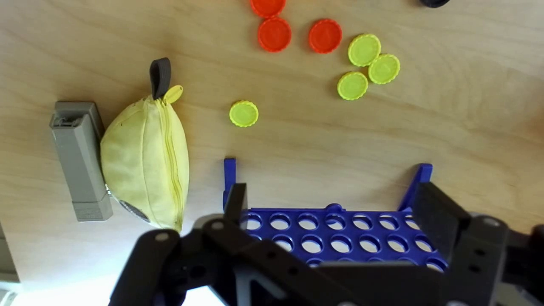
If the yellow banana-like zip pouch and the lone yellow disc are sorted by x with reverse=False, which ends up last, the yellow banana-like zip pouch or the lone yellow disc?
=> The lone yellow disc
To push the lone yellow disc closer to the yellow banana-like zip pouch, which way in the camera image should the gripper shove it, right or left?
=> Left
